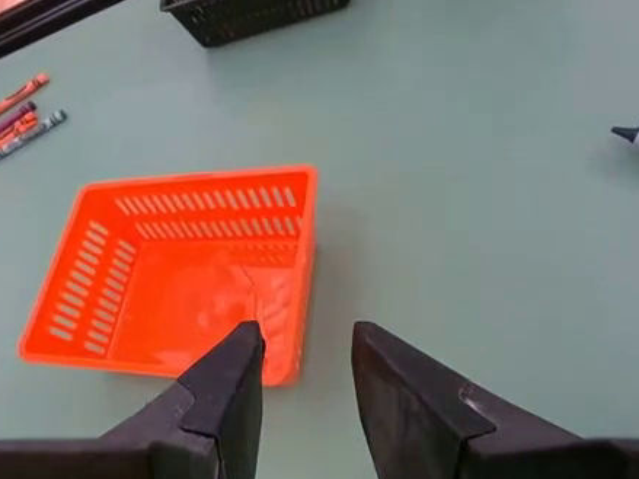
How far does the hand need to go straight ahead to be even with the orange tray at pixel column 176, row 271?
19.1 cm or so.

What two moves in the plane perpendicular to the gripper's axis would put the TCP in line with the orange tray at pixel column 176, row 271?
In the end effector's frame, pointing the fingers straight at the orange tray at pixel column 176, row 271 calls for a shift of 6.7 cm to the left and 5.3 cm down.

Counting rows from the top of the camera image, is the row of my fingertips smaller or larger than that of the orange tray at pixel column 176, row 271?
The row number is larger for the fingertips.

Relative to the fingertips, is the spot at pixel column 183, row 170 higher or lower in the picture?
In the picture, the spot at pixel column 183, row 170 appears higher than the fingertips.

